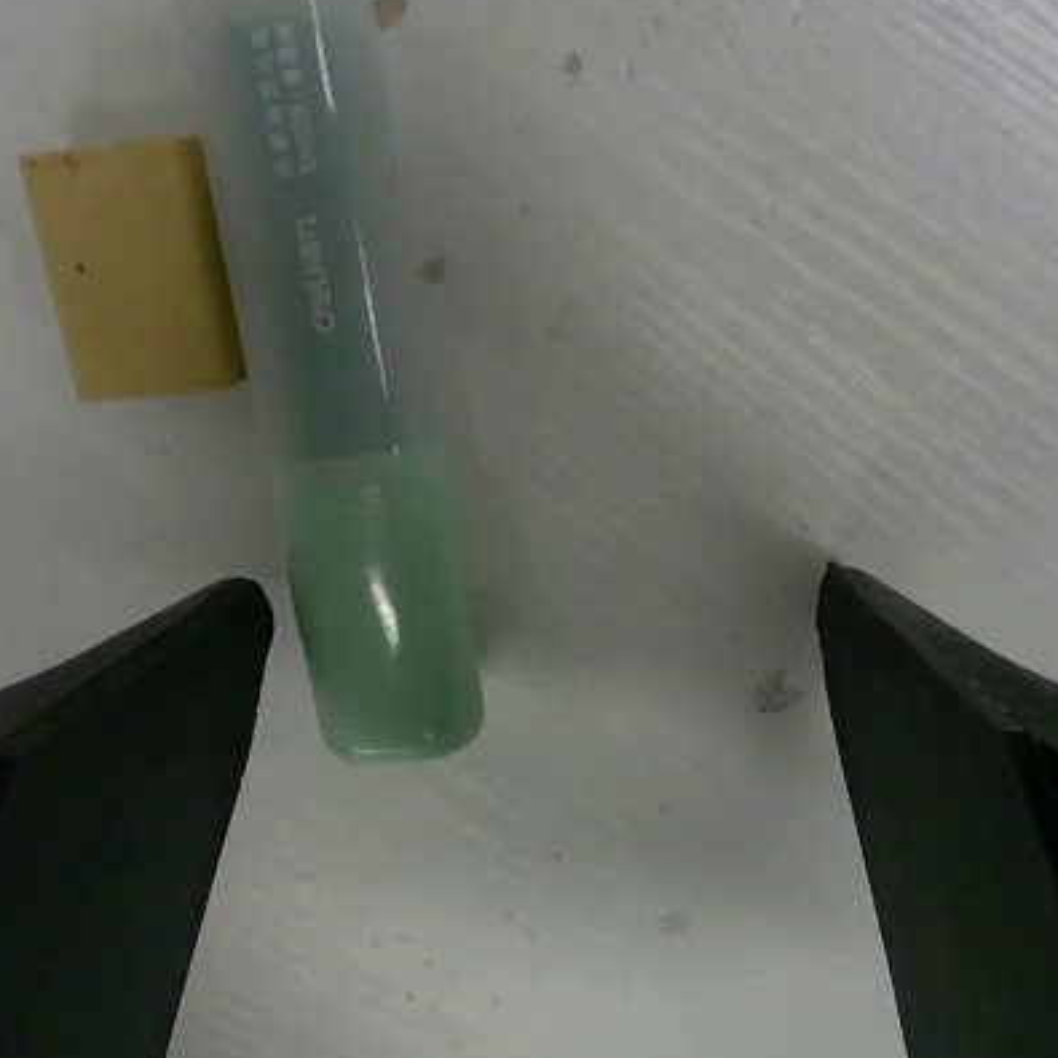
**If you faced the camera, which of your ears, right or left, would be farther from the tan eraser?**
Left.

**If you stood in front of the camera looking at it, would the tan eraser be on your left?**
No.

